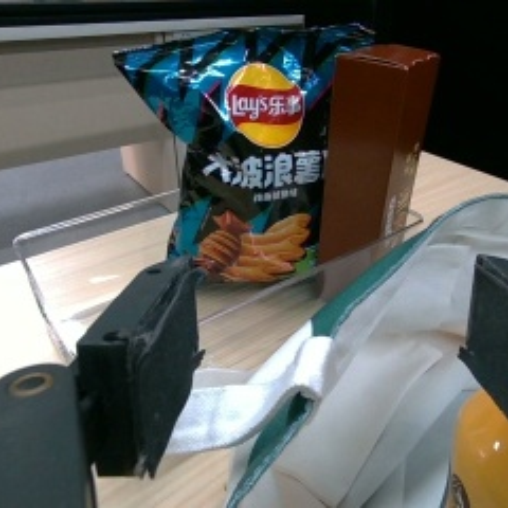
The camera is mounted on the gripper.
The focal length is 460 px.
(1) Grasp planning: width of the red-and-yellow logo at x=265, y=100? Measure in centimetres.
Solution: 5.5 cm
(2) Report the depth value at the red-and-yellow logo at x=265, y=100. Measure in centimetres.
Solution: 30.5 cm
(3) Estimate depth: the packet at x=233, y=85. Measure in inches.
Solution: 11.6 in
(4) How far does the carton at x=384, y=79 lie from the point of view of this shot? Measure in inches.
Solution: 10.5 in
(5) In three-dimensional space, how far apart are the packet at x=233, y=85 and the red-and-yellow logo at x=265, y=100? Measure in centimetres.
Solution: 2.3 cm
